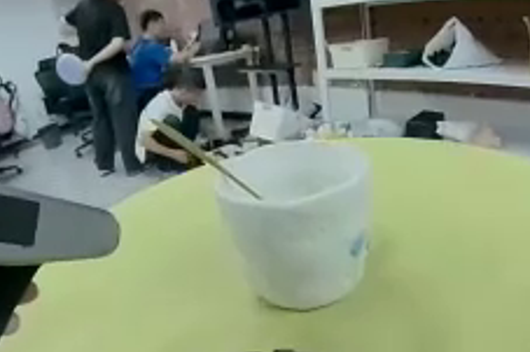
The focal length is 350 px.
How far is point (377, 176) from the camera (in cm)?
42.1
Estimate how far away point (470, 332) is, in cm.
19.8
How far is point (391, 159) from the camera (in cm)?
45.7
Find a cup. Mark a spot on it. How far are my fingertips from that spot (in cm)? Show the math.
Where the fingertips would meet: at (244, 341), depth ≈ 10.7 cm
Cup: at (297, 224), depth ≈ 20.1 cm
Ahead = object depth − fingertip depth = 20.1 − 10.7 = 9.4 cm
Right of the fingertips ≈ 2.5 cm
Down from the fingertips ≈ -2.5 cm
Distance = √(ahead² + right² + down²) = √(9.4² + 2.5² + (-2.5)²) = 10.0 cm
